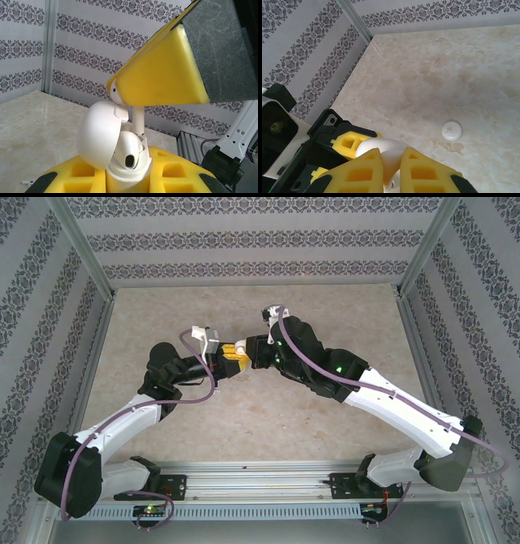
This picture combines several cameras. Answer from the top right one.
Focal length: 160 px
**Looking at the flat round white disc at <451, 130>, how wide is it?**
1.9 inches

